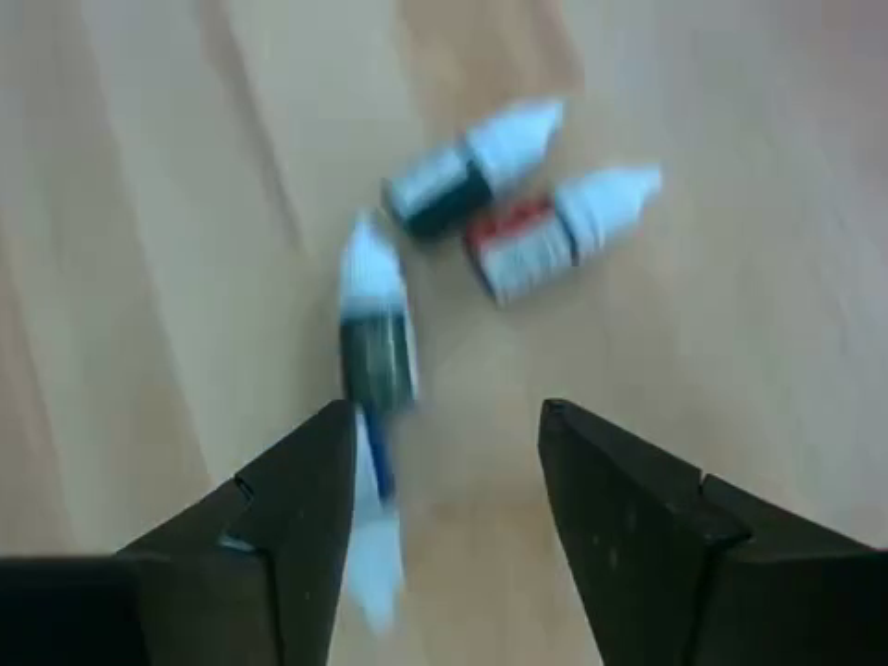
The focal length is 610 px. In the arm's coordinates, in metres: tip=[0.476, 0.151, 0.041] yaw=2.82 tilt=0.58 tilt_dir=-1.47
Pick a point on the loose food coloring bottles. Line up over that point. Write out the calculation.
Loose food coloring bottles: pixel (526, 246)
Where the gripper would land: (492, 432)
Offset right in the image ≈ 0.010 m
Offset up in the image ≈ 0.041 m
Image right, in the arm's axes = (cos(yaw), sin(yaw)) = (cos(2.82), sin(2.82)) = (-0.949, 0.316)
Image up, in the arm's axes = (-sin(yaw), cos(yaw)) = (-0.316, -0.949)
Move = offset right × image right + offset up × image up = 0.010 × (-0.949, 0.316) + 0.041 × (-0.316, -0.949) = (-0.022, -0.036) m
Target = tip + move = (0.476, 0.151) + (-0.022, -0.036) = (0.454, 0.115) m
Length of the move = √((-0.022)² + (-0.036)²) = 0.042 m
Lined up before the move (within 0.02 m)? 0.042 ≥ 0.02, so no
